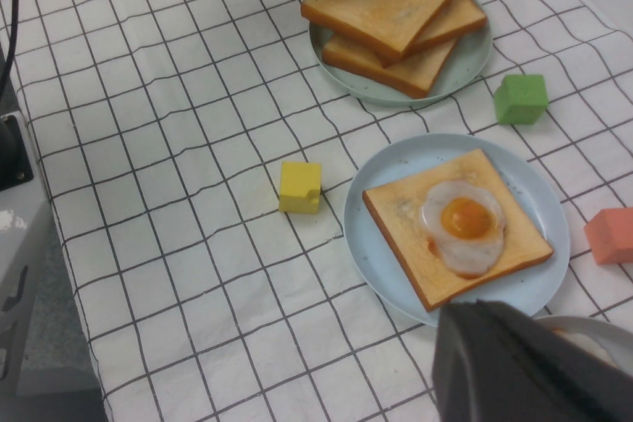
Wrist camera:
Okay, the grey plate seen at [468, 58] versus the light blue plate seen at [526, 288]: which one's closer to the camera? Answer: The light blue plate.
